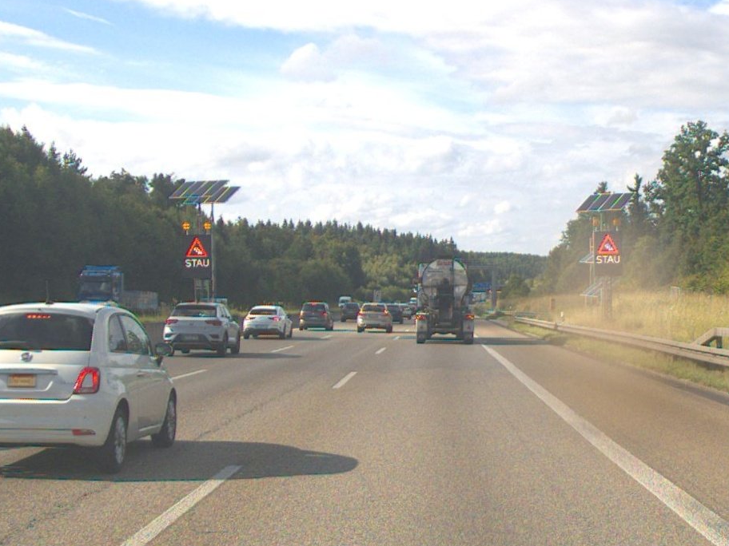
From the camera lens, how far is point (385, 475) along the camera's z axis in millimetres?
12365

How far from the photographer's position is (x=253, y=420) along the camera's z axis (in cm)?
1858

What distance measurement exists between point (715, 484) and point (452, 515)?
9.94 ft

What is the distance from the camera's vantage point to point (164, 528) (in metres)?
9.37

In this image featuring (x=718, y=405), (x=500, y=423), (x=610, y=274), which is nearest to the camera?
(x=500, y=423)

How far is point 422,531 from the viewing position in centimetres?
916

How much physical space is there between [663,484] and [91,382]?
5.14 meters

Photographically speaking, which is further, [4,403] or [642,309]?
[642,309]

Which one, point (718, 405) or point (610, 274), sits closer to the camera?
point (718, 405)

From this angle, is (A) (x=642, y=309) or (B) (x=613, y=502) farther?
(A) (x=642, y=309)

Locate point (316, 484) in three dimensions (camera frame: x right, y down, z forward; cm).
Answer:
(-43, 181, 1157)

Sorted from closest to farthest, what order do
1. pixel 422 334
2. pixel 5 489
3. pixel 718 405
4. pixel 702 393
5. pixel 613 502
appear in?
pixel 613 502 → pixel 5 489 → pixel 718 405 → pixel 702 393 → pixel 422 334

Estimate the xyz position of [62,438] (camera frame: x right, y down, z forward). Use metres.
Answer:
(-2.44, 1.28, 10.67)

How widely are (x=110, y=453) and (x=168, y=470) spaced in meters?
1.23

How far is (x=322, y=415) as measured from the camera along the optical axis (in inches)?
760

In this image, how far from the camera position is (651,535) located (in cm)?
888

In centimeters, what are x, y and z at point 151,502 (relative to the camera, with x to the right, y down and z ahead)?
(-172, 178, 1060)

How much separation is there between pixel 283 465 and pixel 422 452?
2.08 m

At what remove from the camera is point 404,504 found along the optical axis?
10411 mm

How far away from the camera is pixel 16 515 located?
10143mm

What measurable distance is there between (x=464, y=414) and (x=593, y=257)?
4293 cm

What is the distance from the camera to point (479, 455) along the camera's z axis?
14024 mm

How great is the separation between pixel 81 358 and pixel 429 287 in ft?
143
